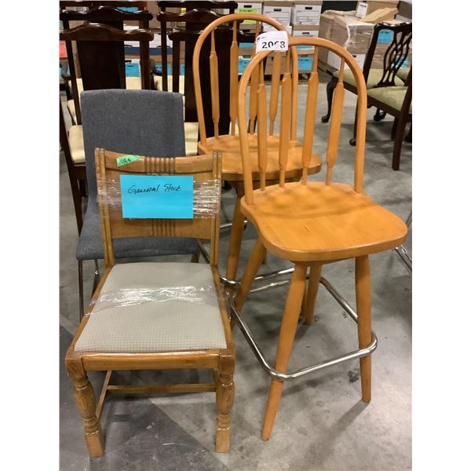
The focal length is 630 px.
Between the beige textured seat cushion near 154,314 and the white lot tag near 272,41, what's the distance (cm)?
Looks like 86.6 cm.

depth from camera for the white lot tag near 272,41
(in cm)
About 182.8 cm from the camera.

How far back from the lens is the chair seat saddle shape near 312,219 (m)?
1.883 m from the camera.

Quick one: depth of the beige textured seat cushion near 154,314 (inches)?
71.3 in.

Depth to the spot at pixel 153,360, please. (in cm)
It's 171.1 cm away.

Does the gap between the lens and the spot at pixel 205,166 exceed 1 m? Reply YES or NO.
YES.

